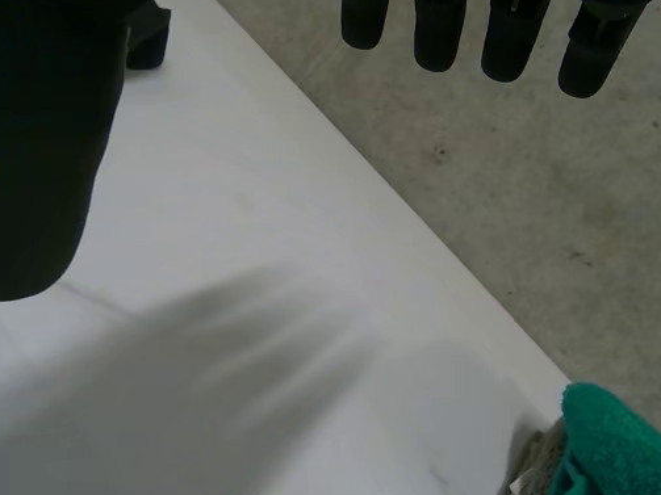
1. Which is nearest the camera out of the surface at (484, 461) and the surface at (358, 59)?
That would be the surface at (484, 461).
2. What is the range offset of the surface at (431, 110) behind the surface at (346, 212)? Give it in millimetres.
154 mm.
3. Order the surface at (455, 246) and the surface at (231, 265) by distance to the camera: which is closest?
The surface at (231, 265), it seems.
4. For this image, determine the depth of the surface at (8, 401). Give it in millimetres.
Approximately 169 mm.
